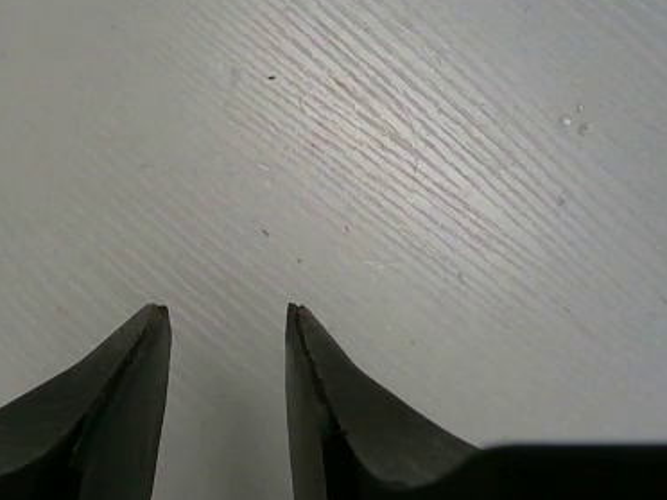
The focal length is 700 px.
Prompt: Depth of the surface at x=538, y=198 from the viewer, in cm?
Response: 22 centimetres

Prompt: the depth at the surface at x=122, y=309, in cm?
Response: 22 centimetres

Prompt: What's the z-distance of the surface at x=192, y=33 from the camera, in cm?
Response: 22 centimetres

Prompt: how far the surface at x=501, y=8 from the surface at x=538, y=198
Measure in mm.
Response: 60 millimetres

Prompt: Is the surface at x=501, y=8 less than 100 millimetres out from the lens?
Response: no

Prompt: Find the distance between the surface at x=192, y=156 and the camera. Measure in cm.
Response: 22 centimetres

